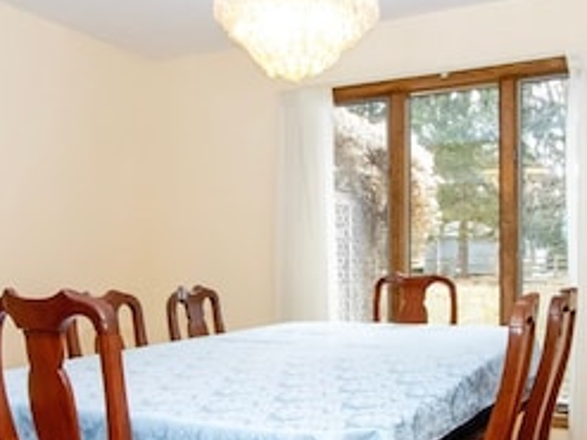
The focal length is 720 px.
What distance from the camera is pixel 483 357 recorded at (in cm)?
209

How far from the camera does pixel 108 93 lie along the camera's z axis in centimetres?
461

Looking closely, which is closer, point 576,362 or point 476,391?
point 476,391

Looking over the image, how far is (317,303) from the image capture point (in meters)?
4.14

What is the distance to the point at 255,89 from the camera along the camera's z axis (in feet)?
15.0

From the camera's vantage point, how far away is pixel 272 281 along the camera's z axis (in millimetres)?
4420

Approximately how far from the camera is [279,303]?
4.26 m

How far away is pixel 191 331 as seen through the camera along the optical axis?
2.82m

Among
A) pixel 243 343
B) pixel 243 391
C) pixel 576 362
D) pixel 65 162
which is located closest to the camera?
pixel 243 391

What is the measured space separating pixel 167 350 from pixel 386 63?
2482 millimetres

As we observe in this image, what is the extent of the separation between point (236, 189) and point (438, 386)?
3.06 meters

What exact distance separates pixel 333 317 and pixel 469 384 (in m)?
2.34

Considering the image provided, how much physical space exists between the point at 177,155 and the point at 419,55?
1715mm

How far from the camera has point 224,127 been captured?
4.67 meters

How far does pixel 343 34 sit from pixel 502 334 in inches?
50.9

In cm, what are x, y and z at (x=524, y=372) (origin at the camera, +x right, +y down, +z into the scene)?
(49, 32, 152)

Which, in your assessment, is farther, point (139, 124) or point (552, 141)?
point (139, 124)

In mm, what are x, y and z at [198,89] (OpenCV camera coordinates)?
(-621, -840, 4791)

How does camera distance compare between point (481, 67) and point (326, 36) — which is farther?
point (481, 67)

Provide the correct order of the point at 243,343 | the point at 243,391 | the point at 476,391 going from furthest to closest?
the point at 243,343, the point at 476,391, the point at 243,391

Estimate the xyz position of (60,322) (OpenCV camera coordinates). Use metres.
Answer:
(-0.39, 0.17, 1.19)

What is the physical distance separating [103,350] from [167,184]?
3.79 m

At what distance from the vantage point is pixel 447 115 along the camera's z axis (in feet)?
13.4
